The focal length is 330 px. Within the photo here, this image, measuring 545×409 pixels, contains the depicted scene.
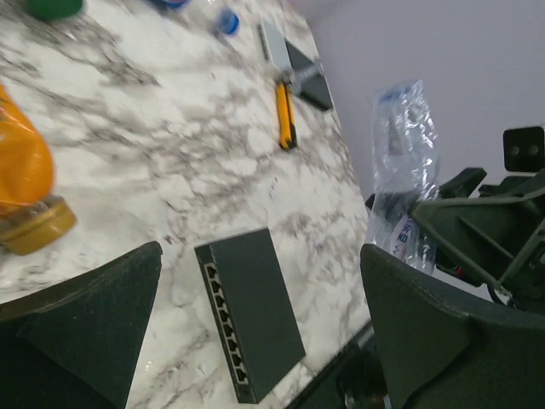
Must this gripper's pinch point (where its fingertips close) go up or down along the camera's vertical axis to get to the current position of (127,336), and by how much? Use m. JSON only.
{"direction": "down", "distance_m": 0.025}

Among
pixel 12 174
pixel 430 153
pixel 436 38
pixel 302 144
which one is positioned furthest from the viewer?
pixel 436 38

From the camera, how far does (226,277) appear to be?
12.65 inches

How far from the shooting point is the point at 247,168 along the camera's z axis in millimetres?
446

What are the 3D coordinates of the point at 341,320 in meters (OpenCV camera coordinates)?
(0.107, 0.182, 0.540)

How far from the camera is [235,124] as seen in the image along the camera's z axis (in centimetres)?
45.3

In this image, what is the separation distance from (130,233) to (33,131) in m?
0.12

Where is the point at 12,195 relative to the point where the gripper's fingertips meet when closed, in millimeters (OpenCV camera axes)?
(-137, -26, 31)

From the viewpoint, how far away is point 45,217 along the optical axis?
0.20 meters

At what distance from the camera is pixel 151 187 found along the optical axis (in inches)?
12.22

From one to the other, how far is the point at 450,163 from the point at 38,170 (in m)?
0.76

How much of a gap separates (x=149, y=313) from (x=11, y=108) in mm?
136

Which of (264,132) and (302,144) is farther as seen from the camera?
(302,144)

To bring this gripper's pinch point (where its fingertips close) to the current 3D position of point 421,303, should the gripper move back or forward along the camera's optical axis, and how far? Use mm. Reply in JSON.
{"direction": "back", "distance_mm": 61}

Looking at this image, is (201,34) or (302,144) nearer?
(201,34)

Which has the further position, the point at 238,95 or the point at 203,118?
the point at 238,95

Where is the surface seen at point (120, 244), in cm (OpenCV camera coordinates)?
(-12.6, 2.9, 27.0)

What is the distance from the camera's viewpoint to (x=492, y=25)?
682mm

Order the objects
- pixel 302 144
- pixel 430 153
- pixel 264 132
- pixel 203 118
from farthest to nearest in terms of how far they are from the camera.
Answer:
pixel 302 144 > pixel 264 132 > pixel 203 118 > pixel 430 153

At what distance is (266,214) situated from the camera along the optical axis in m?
0.45

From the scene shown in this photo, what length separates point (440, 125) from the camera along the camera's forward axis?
742 millimetres

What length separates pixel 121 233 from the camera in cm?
27.3

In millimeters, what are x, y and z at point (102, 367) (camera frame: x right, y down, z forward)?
(-52, 48, 99)

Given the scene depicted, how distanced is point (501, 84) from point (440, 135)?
0.479 ft

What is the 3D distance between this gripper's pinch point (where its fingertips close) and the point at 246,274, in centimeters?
20.5

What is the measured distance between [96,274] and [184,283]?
0.21 metres

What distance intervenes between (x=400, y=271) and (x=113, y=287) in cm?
9.2
